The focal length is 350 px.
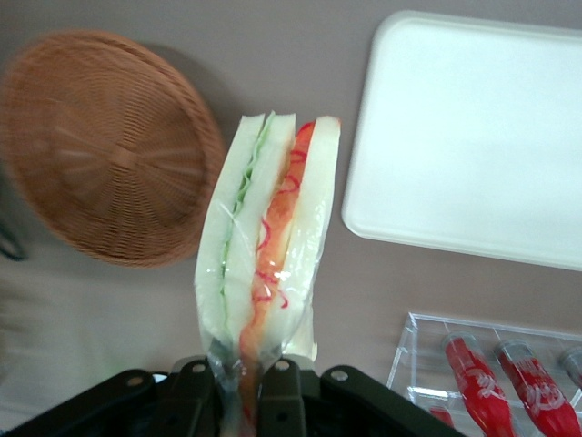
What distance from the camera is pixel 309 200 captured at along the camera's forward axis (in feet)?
0.417

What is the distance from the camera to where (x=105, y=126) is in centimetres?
45.2

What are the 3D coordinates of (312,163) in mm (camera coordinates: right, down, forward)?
(7, -23, 134)

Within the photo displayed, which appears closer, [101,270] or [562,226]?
[562,226]

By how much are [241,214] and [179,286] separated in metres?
0.483

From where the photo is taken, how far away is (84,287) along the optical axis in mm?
592

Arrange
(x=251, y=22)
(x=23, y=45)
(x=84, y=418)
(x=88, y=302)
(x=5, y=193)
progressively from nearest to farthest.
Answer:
(x=84, y=418)
(x=251, y=22)
(x=23, y=45)
(x=5, y=193)
(x=88, y=302)

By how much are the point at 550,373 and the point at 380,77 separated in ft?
1.713

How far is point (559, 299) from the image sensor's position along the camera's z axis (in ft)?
1.649

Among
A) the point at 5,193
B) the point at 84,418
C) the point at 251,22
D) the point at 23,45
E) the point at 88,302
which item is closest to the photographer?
the point at 84,418

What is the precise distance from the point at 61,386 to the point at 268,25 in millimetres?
772

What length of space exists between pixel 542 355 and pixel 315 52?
557 millimetres

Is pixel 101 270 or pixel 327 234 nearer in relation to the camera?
pixel 327 234

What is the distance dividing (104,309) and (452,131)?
60.8cm

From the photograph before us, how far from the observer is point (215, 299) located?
0.119m

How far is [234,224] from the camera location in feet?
0.411

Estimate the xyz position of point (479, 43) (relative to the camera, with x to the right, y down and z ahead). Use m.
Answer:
(0.201, -0.194, 0.379)

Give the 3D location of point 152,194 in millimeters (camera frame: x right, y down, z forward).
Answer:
(-195, -40, 486)

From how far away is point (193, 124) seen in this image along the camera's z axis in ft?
1.432

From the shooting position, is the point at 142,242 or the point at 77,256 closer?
the point at 142,242

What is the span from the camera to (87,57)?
0.398 meters

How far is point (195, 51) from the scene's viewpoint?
415 millimetres

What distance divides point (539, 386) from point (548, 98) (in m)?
0.360
